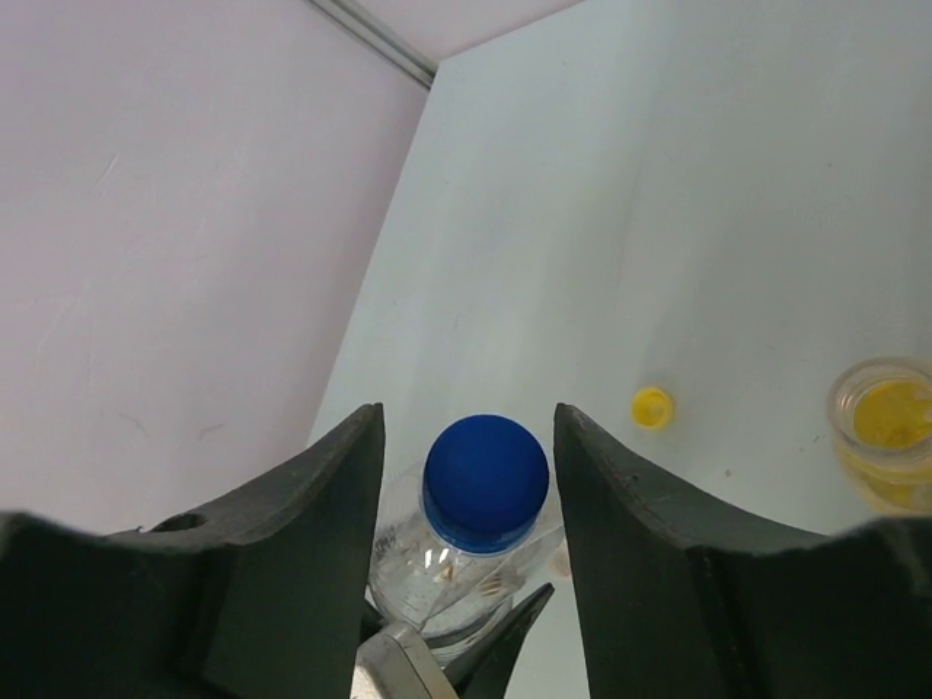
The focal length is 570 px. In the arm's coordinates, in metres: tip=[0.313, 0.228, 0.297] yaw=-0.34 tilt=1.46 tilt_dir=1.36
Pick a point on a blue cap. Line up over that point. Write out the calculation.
Blue cap: at (485, 463)
Where the gripper would land: (837, 550)
Gap right in the picture: about 0.012 m, after correcting for the viewing angle (in raw pixels, the point is left of the landing spot)
Gap up in the picture: about -0.017 m, after correcting for the viewing angle (in raw pixels, the point is above the landing spot)
Picture right, in the arm's axes = (cos(yaw), sin(yaw)) = (cos(-0.34), sin(-0.34)) = (0.943, -0.333)
Picture up, in the arm's axes = (-sin(yaw), cos(yaw)) = (0.333, 0.943)
Move = gap right * picture right + gap up * picture up = 0.012 * (0.943, -0.333) + (-0.017) * (0.333, 0.943) = (0.006, -0.020) m
Target = tip + move = (0.313, 0.228) + (0.006, -0.020) = (0.319, 0.208) m
Distance to move = sqrt(0.006^2 + (-0.020)^2) = 0.021 m
Lined up already (within 0.02 m)? 0.021 >= 0.02, so no
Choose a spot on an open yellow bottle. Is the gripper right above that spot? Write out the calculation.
Open yellow bottle: at (886, 415)
Where the gripper would land: (837, 550)
Gap right in the picture: about 0.078 m
Gap up in the picture: about -0.004 m
Picture right, in the arm's axes = (cos(yaw), sin(yaw)) = (cos(-0.34), sin(-0.34)) = (0.943, -0.333)
Picture up, in the arm's axes = (-sin(yaw), cos(yaw)) = (0.333, 0.943)
Move = gap right * picture right + gap up * picture up = 0.078 * (0.943, -0.333) + (-0.004) * (0.333, 0.943) = (0.072, -0.030) m
Target = tip + move = (0.313, 0.228) + (0.072, -0.030) = (0.385, 0.198) m
Distance to move = sqrt(0.072^2 + (-0.030)^2) = 0.078 m
Lined up (within 0.02 m)? 0.078 >= 0.02, so no
